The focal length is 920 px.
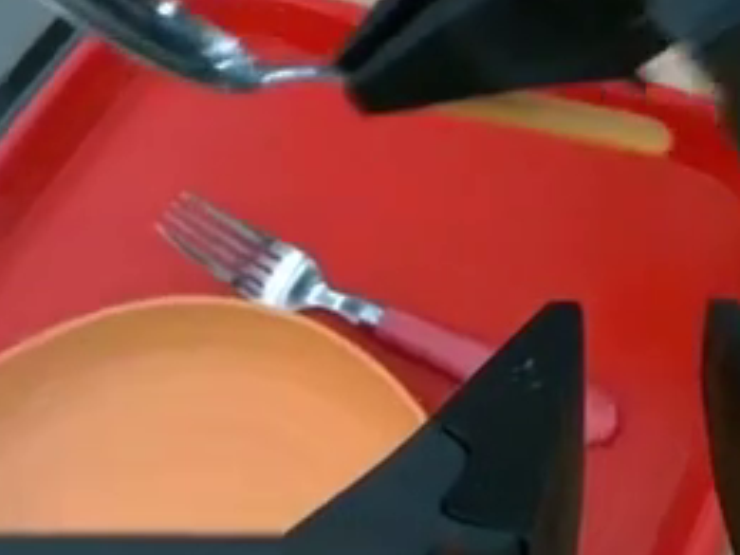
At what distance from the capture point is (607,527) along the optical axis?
314mm

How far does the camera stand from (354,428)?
0.351m

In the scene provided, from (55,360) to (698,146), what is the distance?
10.26 inches

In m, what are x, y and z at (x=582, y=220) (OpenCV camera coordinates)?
(0.086, -0.023, 0.368)

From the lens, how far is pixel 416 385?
0.363 metres

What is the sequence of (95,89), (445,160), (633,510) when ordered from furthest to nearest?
(95,89) → (445,160) → (633,510)

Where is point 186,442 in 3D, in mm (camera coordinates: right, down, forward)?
(-66, 61, 374)

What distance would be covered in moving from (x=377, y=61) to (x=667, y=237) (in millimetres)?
159

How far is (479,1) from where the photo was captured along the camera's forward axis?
0.225m

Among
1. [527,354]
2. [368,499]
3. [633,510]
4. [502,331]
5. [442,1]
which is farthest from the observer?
[502,331]

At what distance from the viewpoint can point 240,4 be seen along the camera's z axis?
460 mm

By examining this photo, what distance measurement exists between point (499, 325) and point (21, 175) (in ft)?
0.799

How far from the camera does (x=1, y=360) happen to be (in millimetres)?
381

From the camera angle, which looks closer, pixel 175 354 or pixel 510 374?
pixel 510 374

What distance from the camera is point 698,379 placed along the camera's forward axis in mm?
323

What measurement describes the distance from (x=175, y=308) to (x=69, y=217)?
0.116m

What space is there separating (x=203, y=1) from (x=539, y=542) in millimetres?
441

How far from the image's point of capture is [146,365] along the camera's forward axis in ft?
1.243

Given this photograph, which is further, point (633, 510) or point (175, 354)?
point (175, 354)

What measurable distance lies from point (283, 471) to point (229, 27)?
8.97 inches

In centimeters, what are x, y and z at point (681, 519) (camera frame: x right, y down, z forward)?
(10.5, 8.2, 30.5)

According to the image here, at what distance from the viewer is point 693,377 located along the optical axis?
32.5 cm

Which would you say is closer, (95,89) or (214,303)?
(214,303)
